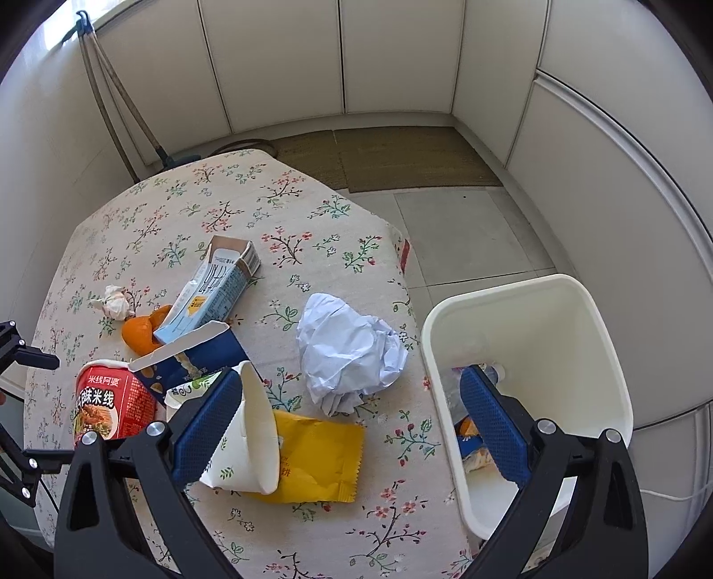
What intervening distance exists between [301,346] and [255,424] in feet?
0.19

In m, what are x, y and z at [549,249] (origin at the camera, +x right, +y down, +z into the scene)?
(0.515, -0.118, 0.570)

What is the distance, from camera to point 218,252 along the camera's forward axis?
23.8 centimetres

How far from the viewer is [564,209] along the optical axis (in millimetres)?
447

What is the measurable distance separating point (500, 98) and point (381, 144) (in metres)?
0.43

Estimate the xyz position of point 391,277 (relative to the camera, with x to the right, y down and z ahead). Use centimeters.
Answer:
(3.7, -1.6, 25.4)

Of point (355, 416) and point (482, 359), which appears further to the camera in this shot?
point (482, 359)

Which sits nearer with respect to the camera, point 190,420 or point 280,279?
point 190,420

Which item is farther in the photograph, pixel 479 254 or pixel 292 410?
pixel 479 254

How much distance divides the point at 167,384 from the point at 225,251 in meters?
0.13

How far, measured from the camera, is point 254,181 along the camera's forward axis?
337 millimetres

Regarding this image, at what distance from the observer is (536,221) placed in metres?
0.60

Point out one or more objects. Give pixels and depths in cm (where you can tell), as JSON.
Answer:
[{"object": "yellow wrapper", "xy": [316, 462], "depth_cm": 16.2}, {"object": "paper ball", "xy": [348, 352], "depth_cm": 15.6}, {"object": "mat", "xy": [400, 156], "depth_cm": 79.0}, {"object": "white trash bin", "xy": [592, 356]}, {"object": "paper cup", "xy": [250, 441], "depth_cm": 13.6}]

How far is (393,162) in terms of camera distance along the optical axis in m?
0.77

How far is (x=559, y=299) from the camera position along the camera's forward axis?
253mm

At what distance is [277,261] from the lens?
0.873 ft

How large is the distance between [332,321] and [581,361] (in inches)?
12.05

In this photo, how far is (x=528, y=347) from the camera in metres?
0.34
